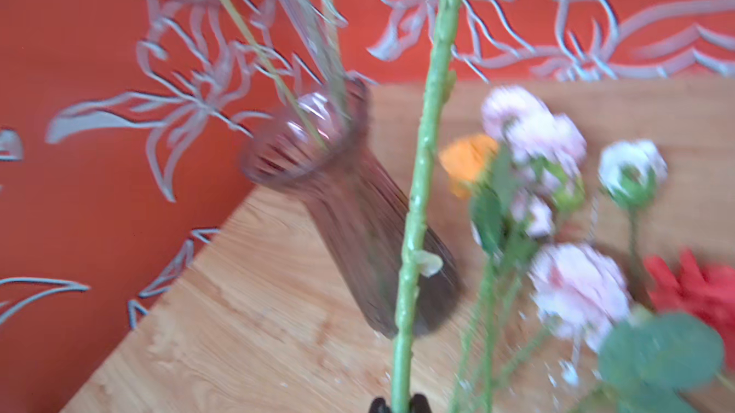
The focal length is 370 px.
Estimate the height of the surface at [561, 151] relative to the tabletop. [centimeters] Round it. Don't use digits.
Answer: seven centimetres
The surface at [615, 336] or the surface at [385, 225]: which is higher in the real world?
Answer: the surface at [385, 225]
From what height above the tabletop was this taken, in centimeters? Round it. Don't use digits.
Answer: thirty-two centimetres
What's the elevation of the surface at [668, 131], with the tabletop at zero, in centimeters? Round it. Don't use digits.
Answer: zero centimetres
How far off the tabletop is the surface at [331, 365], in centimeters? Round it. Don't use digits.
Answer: zero centimetres
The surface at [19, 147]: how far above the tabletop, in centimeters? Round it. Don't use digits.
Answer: twenty-four centimetres
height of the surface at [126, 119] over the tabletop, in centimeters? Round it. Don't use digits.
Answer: nineteen centimetres
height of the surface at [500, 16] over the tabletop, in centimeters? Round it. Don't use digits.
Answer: eight centimetres
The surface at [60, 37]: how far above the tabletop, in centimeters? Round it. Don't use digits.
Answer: thirty-one centimetres
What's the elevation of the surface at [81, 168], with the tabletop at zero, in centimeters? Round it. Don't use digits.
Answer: eighteen centimetres
